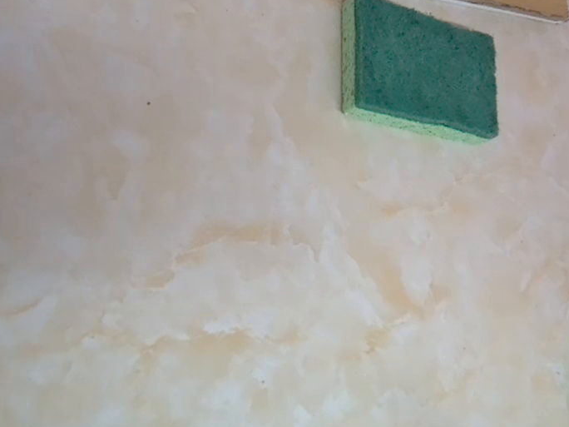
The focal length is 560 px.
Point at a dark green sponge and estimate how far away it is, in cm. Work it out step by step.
Location: (418, 63)
Edges: (403, 128), (434, 18)
Size in the image = sqrt((434 - 403)**2 + (128 - 18)**2) = 114 px
True size ~ 7.6 cm
Distance from the camera = focal length * true size / size in the image = 560 * 7.6 / 114 = 37.3 cm
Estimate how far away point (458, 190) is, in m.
0.377
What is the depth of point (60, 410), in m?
0.233
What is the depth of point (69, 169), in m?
0.251
